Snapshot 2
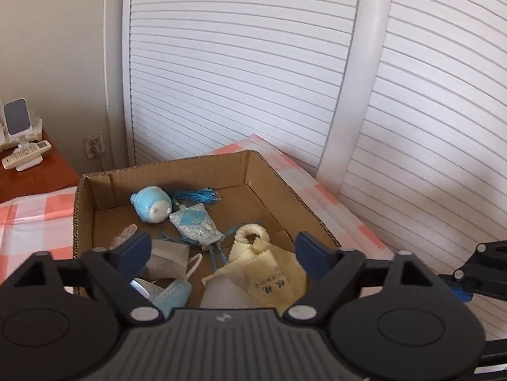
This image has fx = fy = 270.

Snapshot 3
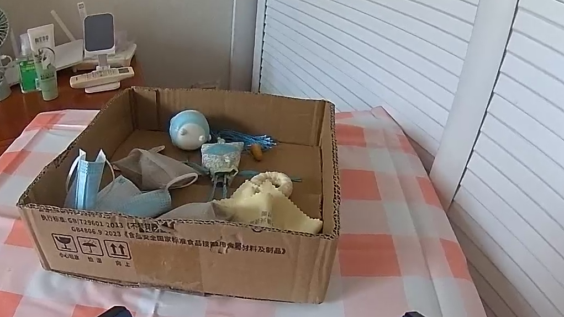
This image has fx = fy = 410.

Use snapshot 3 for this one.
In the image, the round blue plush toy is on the left.
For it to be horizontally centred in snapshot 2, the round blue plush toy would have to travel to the right.
